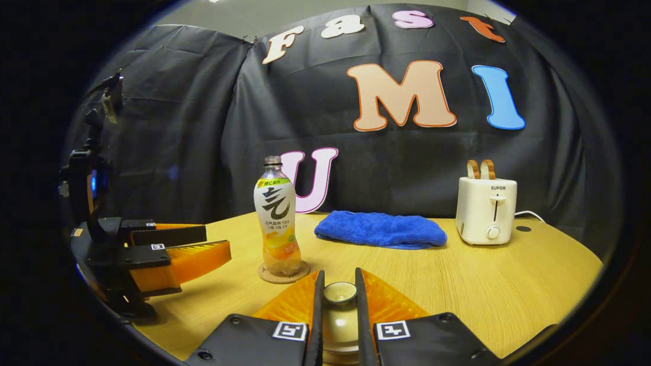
<question>What is the depth value of the spot at (358, 248)? Tell me briefly.</question>
<answer>That's 398 mm.</answer>
<question>the spot at (195, 152) further from lens than the spot at (235, 262)</question>
<answer>Yes</answer>
<question>Which has more distance from the camera: the spot at (309, 93) or the spot at (433, 100)? Tell me briefly.</question>
<answer>The more distant is the spot at (309, 93).</answer>
<question>Which would the camera see as farther away: the spot at (273, 203) or the spot at (406, 250)? Tell me briefly.</question>
<answer>The farther one is the spot at (406, 250).</answer>
<question>need distance the spot at (235, 262) to the spot at (358, 248)
Tell me briefly.</question>
<answer>It's about 268 mm.</answer>
